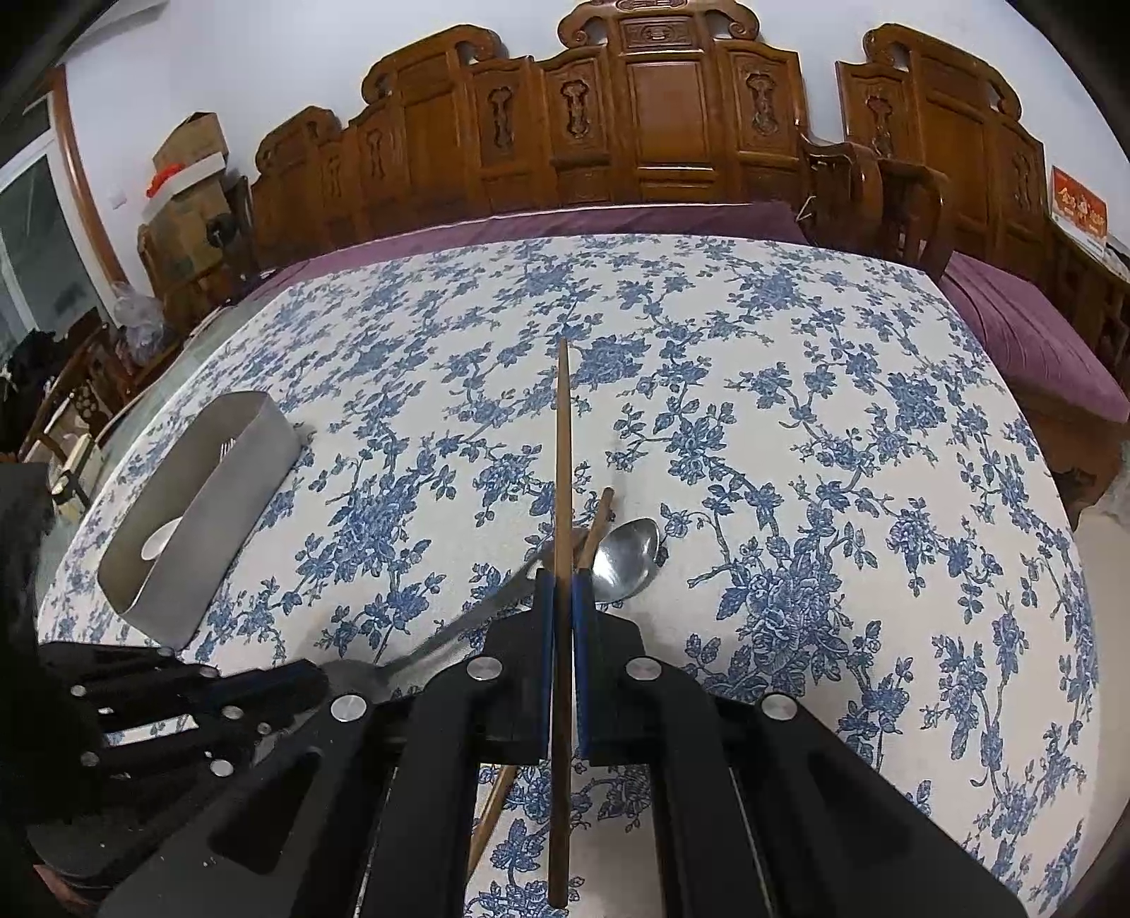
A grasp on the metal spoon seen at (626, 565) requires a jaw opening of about 2.8 centimeters.
